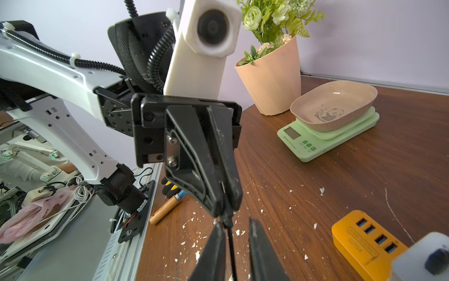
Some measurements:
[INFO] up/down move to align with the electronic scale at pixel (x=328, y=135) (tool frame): down: 4.4 centimeters
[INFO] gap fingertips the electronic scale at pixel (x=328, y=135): 30.4 centimeters
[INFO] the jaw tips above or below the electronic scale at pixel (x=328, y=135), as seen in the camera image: below
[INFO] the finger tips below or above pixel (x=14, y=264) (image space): above
